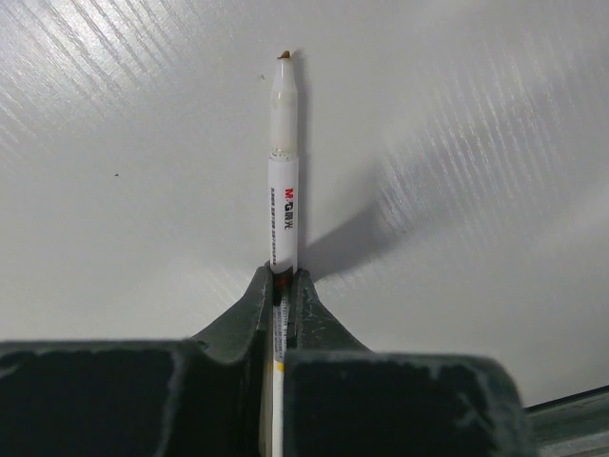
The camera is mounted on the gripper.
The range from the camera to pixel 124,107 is 11.5 cm.
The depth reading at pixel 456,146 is 11.6 cm.
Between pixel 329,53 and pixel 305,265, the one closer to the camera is pixel 329,53.
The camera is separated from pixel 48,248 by 14.7 cm.
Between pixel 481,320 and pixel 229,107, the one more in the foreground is pixel 229,107.
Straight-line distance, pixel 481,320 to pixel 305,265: 7.7 cm.
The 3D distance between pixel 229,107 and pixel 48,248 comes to 9.7 cm.
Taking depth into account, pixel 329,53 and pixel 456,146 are 4.8 cm apart.
